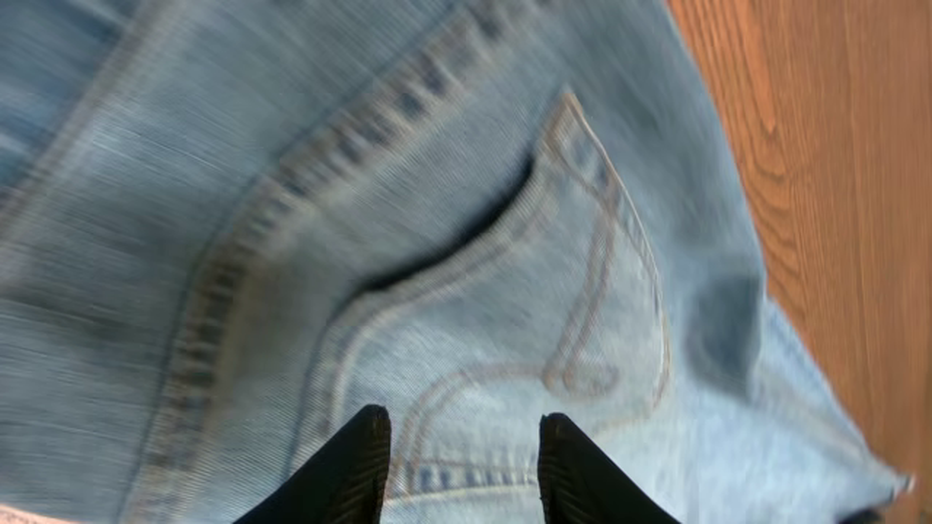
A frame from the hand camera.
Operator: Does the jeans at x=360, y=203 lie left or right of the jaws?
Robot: left
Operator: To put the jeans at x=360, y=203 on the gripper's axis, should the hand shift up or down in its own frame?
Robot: up
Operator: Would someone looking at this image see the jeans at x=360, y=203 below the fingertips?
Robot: no
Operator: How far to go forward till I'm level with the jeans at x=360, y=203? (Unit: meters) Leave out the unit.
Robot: 0.081
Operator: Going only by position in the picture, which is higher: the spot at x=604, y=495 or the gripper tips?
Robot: the gripper tips
